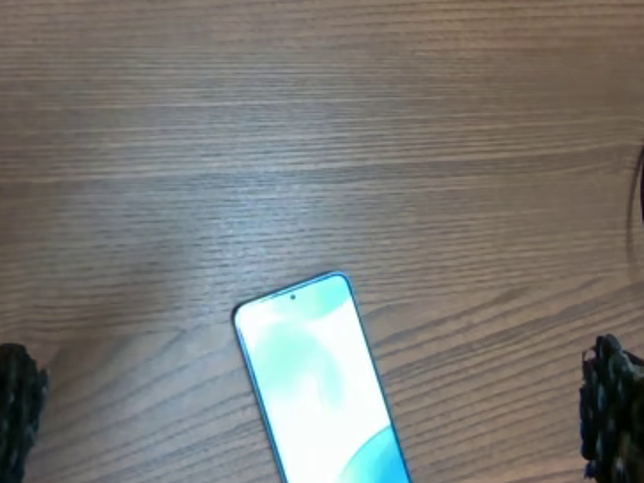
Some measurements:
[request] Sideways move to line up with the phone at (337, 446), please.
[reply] 1.3 cm to the right
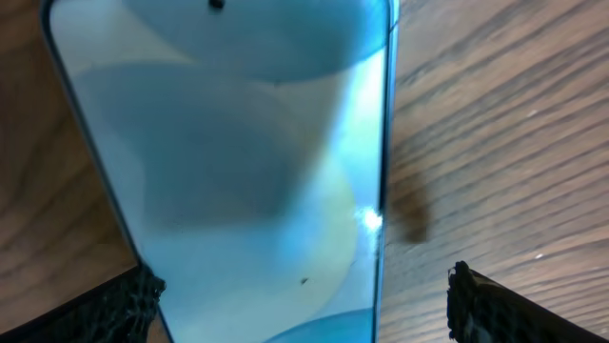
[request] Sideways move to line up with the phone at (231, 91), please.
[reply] 1.6 cm to the left
